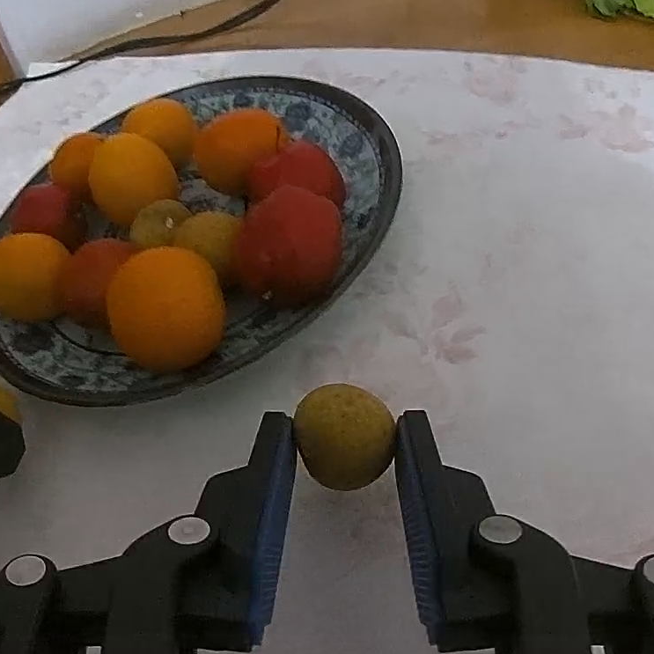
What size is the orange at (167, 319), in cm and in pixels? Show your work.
Actual span ≈ 3.4 cm
Edges: (150, 249), (180, 369)
Span in the image = √((180 − 150)² + (369 − 249)²) = 124 px
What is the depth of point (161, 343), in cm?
13.8
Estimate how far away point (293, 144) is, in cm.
17.5
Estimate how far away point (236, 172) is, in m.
0.18
